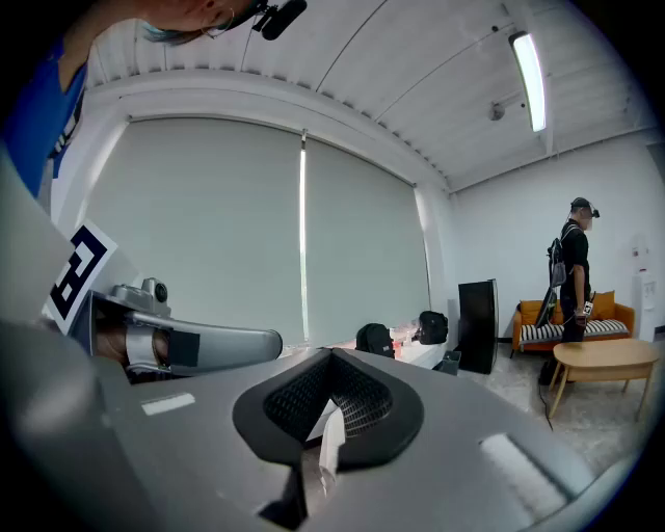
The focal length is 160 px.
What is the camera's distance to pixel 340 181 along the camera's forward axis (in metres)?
1.388

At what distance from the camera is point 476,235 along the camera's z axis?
7.046ft

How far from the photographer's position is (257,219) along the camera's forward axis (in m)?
0.978

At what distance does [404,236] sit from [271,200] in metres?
1.532

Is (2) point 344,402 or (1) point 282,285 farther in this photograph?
(1) point 282,285

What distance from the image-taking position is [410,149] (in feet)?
5.712

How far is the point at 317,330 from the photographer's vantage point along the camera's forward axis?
1098 mm

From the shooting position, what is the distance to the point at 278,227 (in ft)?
3.444

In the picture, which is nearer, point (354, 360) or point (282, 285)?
point (354, 360)

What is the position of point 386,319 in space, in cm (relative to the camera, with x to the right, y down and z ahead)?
(53.4, 49.4, 146.2)

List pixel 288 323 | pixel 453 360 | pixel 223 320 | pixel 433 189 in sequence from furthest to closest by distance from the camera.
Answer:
pixel 433 189, pixel 453 360, pixel 288 323, pixel 223 320

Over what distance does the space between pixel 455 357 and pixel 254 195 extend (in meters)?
2.481

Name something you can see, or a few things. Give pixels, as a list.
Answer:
- standing person (573, 271)

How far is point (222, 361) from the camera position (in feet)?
0.253

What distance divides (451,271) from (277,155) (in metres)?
2.551

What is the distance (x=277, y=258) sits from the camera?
1023 millimetres

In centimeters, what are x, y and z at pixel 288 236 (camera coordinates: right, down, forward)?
(-30.7, -23.4, 107.7)

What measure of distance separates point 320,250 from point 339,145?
3.992ft
